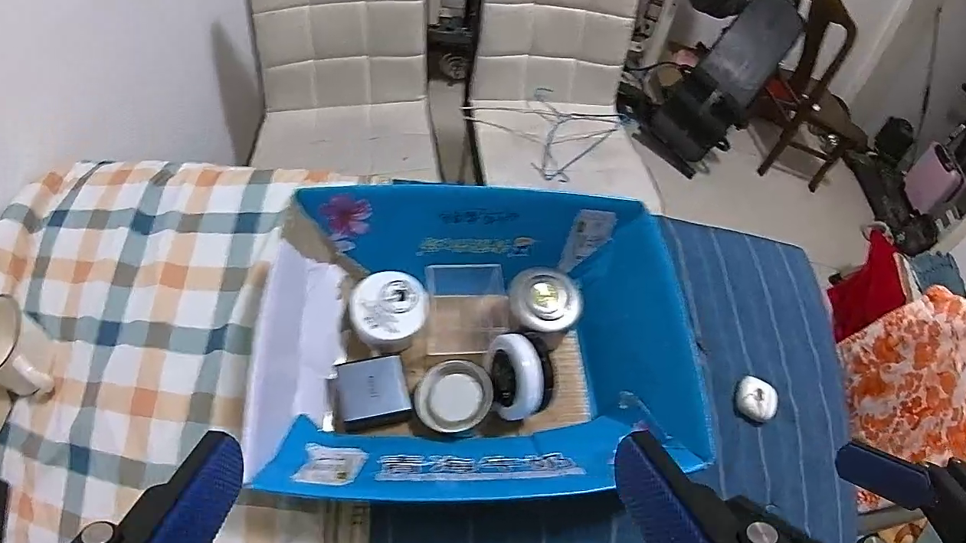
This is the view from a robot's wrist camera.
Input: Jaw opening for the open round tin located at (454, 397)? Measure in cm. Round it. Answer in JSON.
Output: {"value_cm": 7}
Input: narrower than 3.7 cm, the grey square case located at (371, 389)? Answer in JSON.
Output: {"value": false}
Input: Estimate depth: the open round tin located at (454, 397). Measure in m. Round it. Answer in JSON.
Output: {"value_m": 0.39}
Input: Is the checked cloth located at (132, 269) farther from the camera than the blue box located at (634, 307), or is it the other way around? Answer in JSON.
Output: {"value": "checked cloth"}
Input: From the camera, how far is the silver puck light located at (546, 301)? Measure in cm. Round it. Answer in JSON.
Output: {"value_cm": 41}
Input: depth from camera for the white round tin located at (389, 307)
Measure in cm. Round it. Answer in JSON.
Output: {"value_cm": 41}
